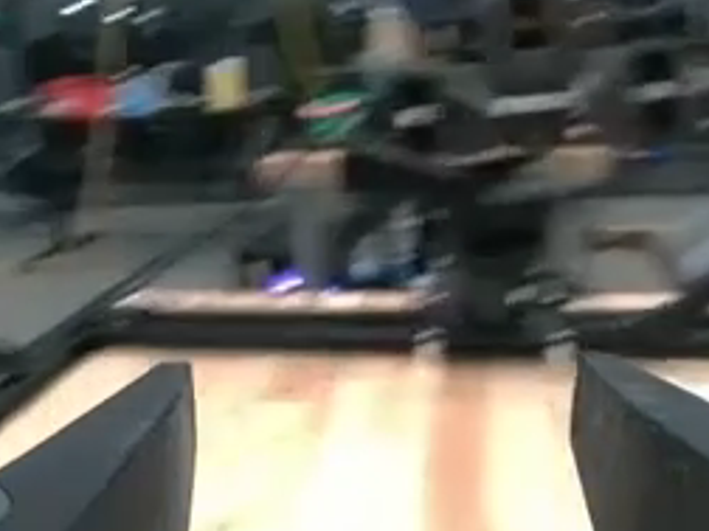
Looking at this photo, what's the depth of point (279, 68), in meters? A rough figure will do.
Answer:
Approx. 4.37m.
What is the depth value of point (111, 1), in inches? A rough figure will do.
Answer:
Approx. 175in.
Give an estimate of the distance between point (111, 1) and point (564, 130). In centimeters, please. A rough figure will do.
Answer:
Approx. 424cm.
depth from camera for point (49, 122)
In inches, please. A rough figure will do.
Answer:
Approx. 179in.
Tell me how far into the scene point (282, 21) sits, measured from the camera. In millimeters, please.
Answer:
Approx. 4355mm.
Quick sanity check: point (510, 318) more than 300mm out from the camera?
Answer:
Yes.
